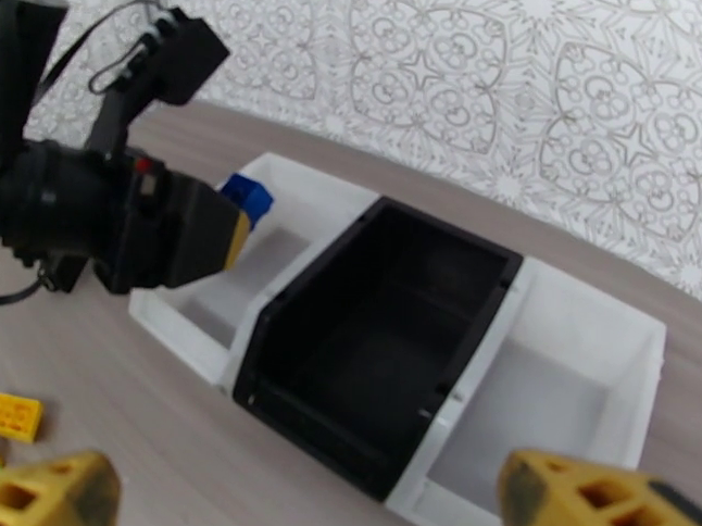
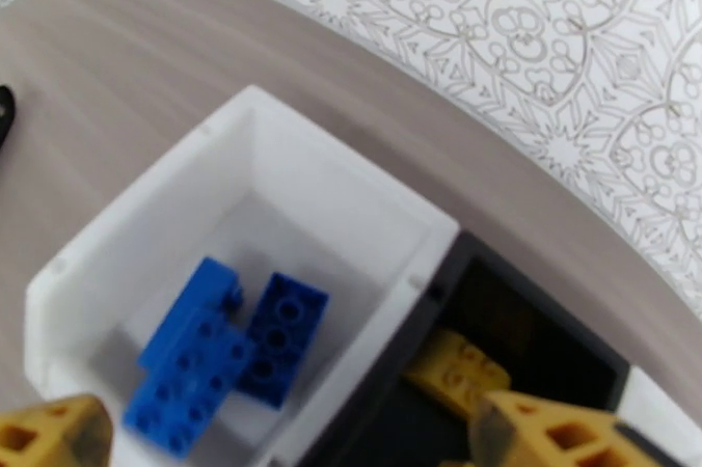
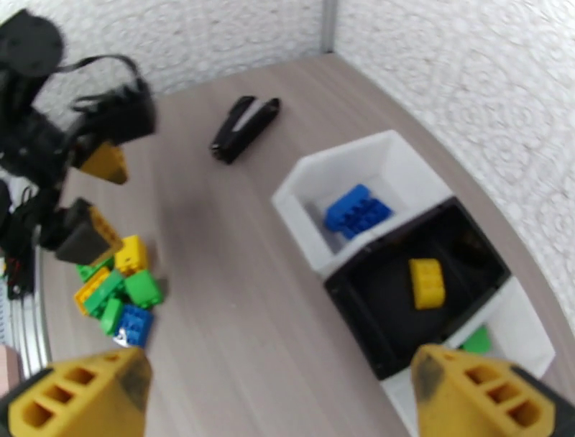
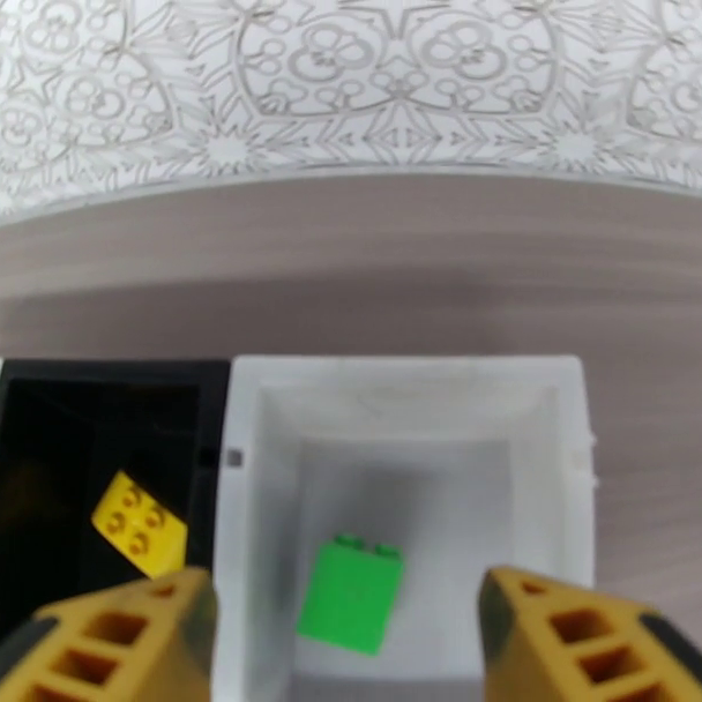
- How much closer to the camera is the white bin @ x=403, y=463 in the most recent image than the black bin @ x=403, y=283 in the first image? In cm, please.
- 15.8 centimeters.
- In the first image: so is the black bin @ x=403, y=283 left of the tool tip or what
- No.
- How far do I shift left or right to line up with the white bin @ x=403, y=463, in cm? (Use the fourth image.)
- 2.1 centimeters to the right.
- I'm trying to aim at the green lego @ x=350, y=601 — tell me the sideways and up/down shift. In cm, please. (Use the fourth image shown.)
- 0.3 centimeters to the left, then 7.0 centimeters down.
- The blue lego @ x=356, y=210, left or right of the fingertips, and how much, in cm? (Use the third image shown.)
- 8.6 centimeters to the right.
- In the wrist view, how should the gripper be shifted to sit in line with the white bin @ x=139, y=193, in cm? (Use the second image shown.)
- 6.8 centimeters to the left, then 1.1 centimeters up.
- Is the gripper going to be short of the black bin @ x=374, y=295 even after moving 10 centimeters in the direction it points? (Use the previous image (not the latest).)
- Yes.
